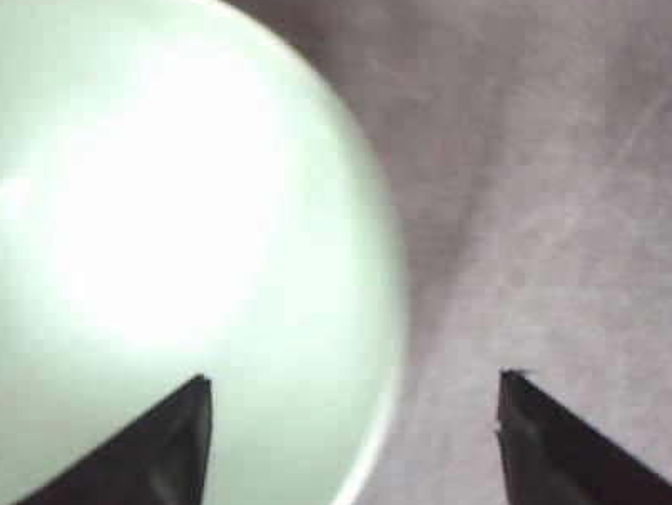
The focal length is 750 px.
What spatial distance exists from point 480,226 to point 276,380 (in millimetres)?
65

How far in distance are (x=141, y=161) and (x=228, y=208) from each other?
1.11 inches

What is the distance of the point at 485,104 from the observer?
0.191 m

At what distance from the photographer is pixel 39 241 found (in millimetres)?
213

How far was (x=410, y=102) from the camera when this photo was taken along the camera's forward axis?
7.61 inches

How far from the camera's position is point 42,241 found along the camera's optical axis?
21.2 cm

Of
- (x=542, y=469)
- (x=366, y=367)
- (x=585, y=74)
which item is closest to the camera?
(x=542, y=469)

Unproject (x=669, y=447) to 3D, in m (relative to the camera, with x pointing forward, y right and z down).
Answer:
(0.192, 0.084, 0.049)

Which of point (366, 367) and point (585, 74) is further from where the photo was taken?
point (585, 74)

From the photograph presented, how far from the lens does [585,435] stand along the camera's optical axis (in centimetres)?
10.2

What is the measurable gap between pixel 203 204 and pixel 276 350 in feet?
0.143

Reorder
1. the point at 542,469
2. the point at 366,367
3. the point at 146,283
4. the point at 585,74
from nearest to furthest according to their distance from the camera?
the point at 542,469 < the point at 366,367 < the point at 585,74 < the point at 146,283

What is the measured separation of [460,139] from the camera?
0.192 metres

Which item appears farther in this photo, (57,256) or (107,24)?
(57,256)

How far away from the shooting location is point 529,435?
0.344ft

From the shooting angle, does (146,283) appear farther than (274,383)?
Yes

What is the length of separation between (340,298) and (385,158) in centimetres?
4.5

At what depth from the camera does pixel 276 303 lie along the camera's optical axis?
0.634 feet

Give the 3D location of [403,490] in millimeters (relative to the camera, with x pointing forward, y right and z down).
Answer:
(202, 18, 63)

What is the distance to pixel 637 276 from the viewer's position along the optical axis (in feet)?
0.621

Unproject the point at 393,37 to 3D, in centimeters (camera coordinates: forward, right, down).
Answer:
(19.2, 1.5, -5.5)

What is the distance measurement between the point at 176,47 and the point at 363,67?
5.1 cm

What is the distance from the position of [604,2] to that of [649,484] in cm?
13.4
